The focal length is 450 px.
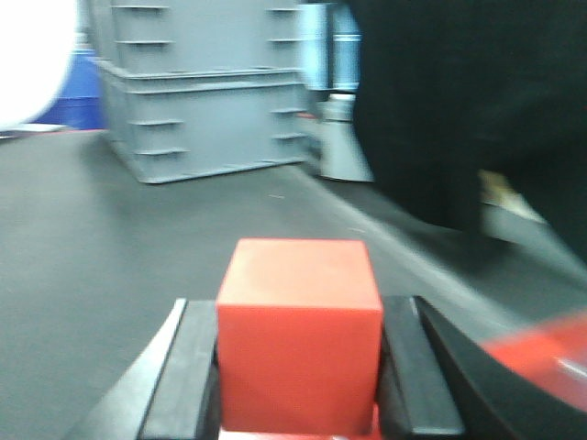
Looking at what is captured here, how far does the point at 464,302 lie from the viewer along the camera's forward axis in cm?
61.3

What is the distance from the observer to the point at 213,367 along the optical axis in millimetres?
85

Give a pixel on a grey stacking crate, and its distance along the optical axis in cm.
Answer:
(202, 92), 98.2 cm

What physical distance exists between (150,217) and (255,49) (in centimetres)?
44.5

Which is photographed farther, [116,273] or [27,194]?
[27,194]

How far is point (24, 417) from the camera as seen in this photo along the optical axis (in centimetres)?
41.7

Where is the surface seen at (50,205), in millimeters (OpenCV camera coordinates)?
(-476, 1, 900)

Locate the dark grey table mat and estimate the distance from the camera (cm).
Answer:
[92,238], 76.4 cm

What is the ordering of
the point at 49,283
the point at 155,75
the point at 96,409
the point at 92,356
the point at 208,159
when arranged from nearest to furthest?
1. the point at 96,409
2. the point at 92,356
3. the point at 49,283
4. the point at 155,75
5. the point at 208,159

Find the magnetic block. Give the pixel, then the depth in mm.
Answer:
[298,344], 88 mm

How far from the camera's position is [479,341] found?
20.99 inches

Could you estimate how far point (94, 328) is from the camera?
0.544 meters

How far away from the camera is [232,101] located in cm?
102.1

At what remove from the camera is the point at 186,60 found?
0.962m

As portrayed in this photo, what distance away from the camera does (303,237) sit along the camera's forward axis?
30.87 inches

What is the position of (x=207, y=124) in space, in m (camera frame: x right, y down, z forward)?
(-0.190, -0.181, 1.014)

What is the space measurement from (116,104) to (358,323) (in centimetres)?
113.3

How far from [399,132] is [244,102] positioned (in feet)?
1.439

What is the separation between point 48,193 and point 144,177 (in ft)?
0.638

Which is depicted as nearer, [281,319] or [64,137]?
[281,319]
